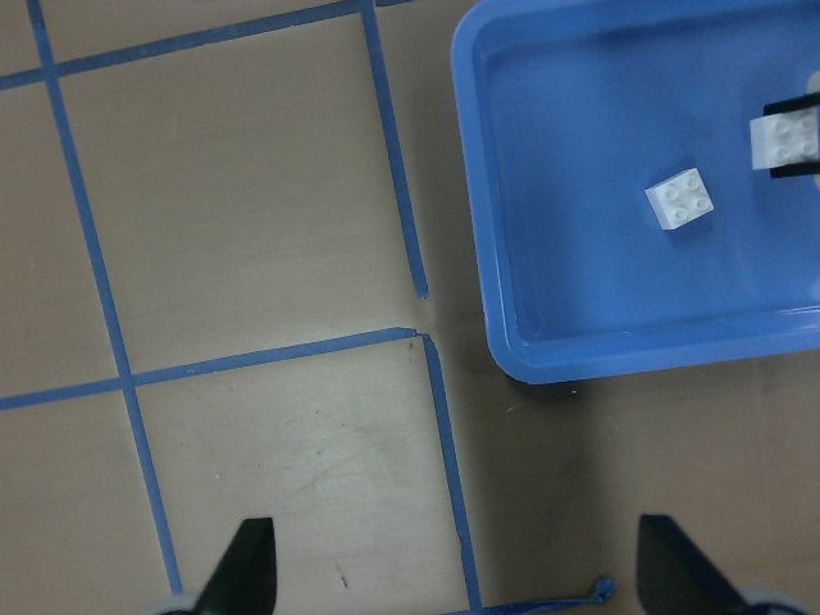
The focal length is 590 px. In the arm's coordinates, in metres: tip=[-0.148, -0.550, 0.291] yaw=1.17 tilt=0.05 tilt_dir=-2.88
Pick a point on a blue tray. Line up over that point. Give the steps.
Blue tray: pixel (591, 101)
Spot straight below the gripper: (443, 353)
Error right in the picture ~ 0.110 m
Error up in the picture ~ 0.184 m
Picture right, in the arm's axes = (cos(yaw), sin(yaw)) = (cos(1.17), sin(1.17)) = (0.390, 0.921)
Picture up, in the arm's axes = (-sin(yaw), cos(yaw)) = (-0.921, 0.390)
Move = error right * picture right + error up * picture up = 0.110 * (0.390, 0.921) + 0.184 * (-0.921, 0.390) = (-0.127, 0.173) m
Target = tip + move = (-0.148, -0.550) + (-0.127, 0.173) = (-0.275, -0.377) m
Length of the move = sqrt((-0.127)**2 + 0.173**2) = 0.215 m
Lined up to begin with (within 0.02 m)? 0.215 >= 0.02, so no
